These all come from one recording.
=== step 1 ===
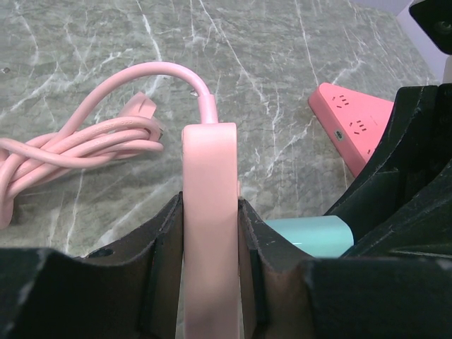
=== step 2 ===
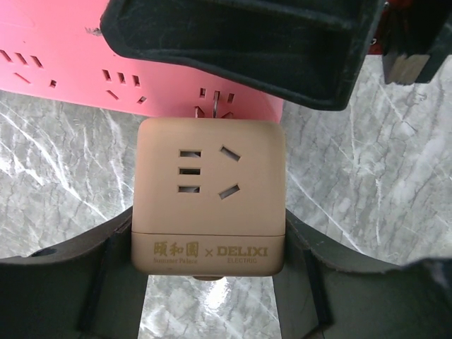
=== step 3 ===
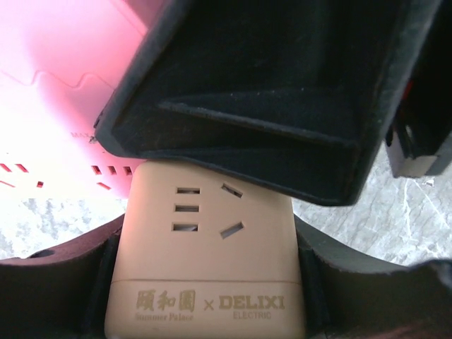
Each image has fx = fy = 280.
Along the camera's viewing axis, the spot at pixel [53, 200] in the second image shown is 16.9 cm out.
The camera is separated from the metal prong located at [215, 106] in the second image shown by 11.9 cm.
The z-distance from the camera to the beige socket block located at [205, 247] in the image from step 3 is 8.2 cm.
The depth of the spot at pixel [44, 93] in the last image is 8.4 cm.
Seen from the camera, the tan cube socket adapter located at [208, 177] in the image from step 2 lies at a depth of 9.7 cm.
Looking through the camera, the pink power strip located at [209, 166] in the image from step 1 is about 13.4 cm away.
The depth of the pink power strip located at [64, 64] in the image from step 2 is 11.8 cm.
